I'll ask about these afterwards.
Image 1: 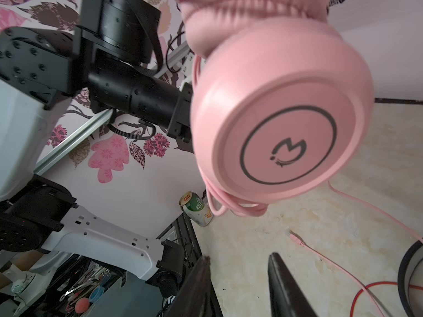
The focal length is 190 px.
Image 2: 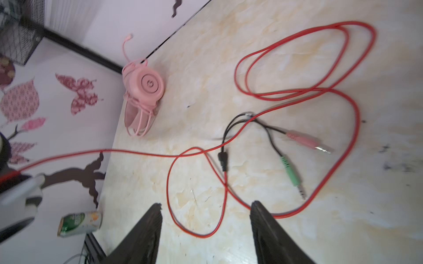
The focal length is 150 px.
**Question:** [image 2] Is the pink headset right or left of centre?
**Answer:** left

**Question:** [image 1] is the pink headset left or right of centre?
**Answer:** right

